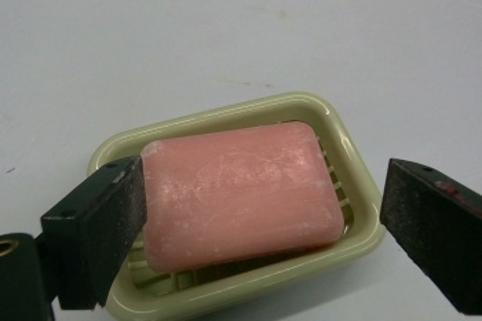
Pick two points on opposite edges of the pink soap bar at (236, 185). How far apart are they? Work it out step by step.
True size ≈ 5.1 cm
Opposite edges: (229, 132), (247, 258)
Size in pixels = √((247 - 229)² + (258 - 132)²) = 127 px
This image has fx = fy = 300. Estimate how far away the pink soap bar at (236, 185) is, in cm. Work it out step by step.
Distance from the camera = focal length · true size / size in pixels = 300 · 5.1 / 127 = 12.0 cm
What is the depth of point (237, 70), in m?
0.201
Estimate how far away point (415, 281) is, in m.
0.143
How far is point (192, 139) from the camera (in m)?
0.125
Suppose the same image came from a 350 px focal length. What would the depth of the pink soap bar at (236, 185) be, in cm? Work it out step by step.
Distance from the camera = focal length · true size / size in pixels = 350 · 5.1 / 127 = 14.1 cm
